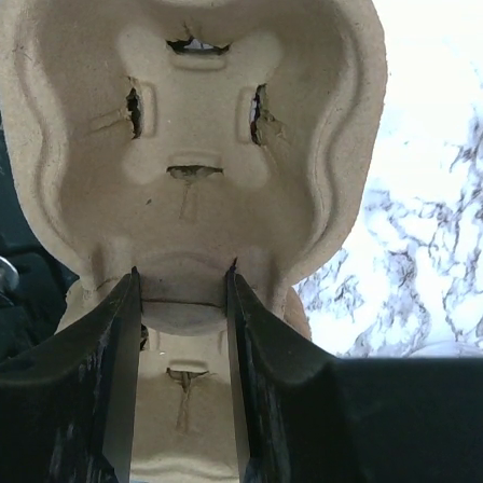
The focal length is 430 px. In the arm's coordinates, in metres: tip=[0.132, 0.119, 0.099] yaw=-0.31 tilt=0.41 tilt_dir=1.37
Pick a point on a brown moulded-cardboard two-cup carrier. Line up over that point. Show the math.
Brown moulded-cardboard two-cup carrier: pixel (192, 110)
Spot straight below the gripper: (186, 282)
Error right in the image: about 0.001 m
Error up in the image: about 0.052 m
Image right, in the arm's axes = (cos(yaw), sin(yaw)) = (cos(-0.31), sin(-0.31)) = (0.952, -0.305)
Image up, in the arm's axes = (-sin(yaw), cos(yaw)) = (0.305, 0.952)
Move = error right * image right + error up * image up = 0.001 * (0.952, -0.305) + 0.052 * (0.305, 0.952) = (0.017, 0.049) m
New position = tip + move = (0.132, 0.119) + (0.017, 0.049) = (0.149, 0.168) m
Length of the move = sqrt(0.017^2 + 0.049^2) = 0.052 m
Lined up before moving (within 0.02 m)? 0.052 >= 0.02, so no
